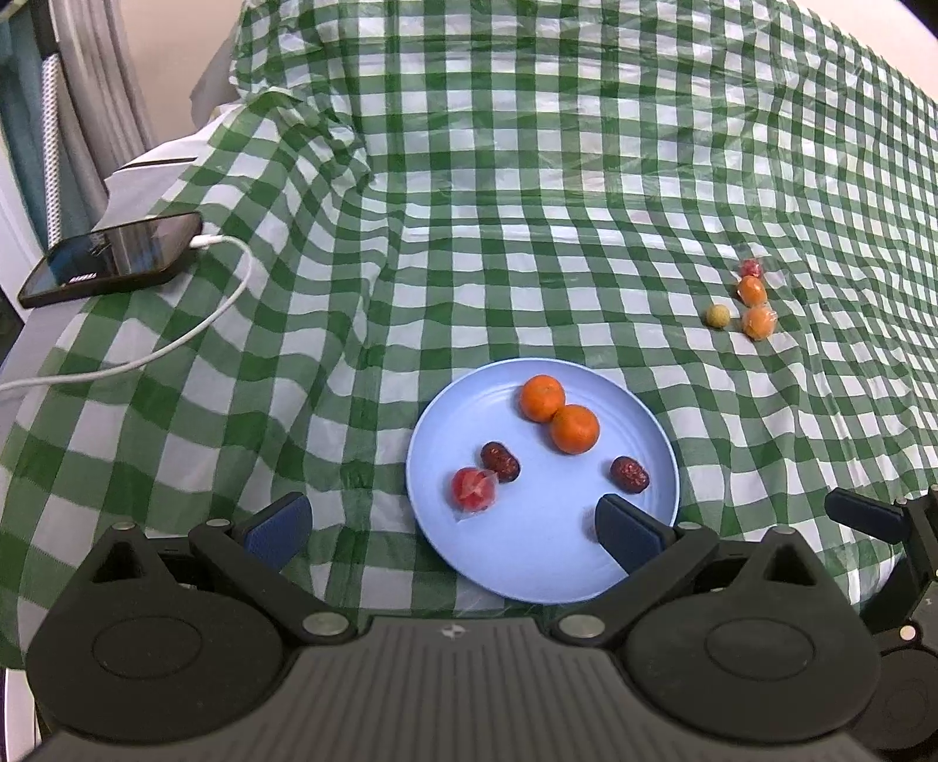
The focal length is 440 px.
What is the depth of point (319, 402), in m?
0.323
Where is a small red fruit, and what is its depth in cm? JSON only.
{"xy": [751, 268], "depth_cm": 45.6}
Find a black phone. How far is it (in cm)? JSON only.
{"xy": [112, 258], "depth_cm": 22.4}
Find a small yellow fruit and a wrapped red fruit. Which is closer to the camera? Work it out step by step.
Small yellow fruit: pixel (719, 317), depth ≈ 41.3 cm
Wrapped red fruit: pixel (472, 490), depth ≈ 28.3 cm
Depths: 28.3 < 41.3
Closer to the camera: wrapped red fruit
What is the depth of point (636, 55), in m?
0.443
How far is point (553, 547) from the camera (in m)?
0.284
